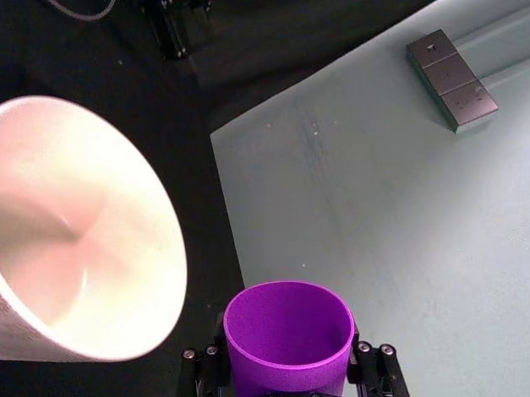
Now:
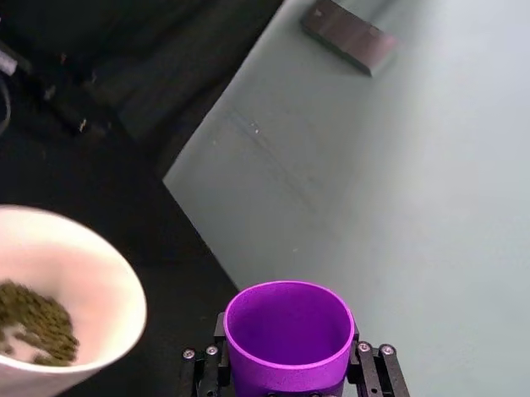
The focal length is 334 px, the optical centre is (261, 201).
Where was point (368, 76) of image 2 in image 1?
[452, 130]
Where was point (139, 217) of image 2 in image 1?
[181, 170]
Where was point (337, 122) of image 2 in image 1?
[400, 161]
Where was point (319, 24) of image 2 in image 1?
[426, 57]
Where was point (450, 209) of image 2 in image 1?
[477, 298]
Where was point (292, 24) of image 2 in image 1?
[397, 46]
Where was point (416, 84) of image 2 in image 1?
[497, 160]
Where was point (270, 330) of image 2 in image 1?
moved
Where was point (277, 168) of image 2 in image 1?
[320, 179]
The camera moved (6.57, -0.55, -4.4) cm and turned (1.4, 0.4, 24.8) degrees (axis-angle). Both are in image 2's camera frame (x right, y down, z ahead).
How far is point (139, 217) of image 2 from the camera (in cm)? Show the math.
Match in image 1: (181, 170)
Lens distortion: small
Corrected for the turn = (181, 170) rotated by (-1.4, -0.4, -24.8) degrees = (175, 215)
Parallax in x = 175 - 139 = 36 px
Pixels from centre = 175 - 261 = -86 px
Depth = (focal length * move right - pixels from centre * move ahead) / parallax = (334 * 6.57 - (-86) * (-4.4)) / 36 = (2194.38 - 378.4) / 36 = 1815.98 / 36 = 50.4 cm
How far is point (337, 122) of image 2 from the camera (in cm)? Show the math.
Match in image 1: (400, 161)
Lens distortion: small
Corrected for the turn = (400, 161) rotated by (-1.4, -0.4, -24.8) degrees = (369, 115)
Parallax in x = 369 - 337 = 32 px
Pixels from centre = 369 - 261 = 108 px
Depth = (focal length * move right - pixels from centre * move ahead) / parallax = (334 * 6.57 - 108 * (-4.4)) / 32 = (2194.38 - (-475.2)) / 32 = 2669.58 / 32 = 83.4 cm
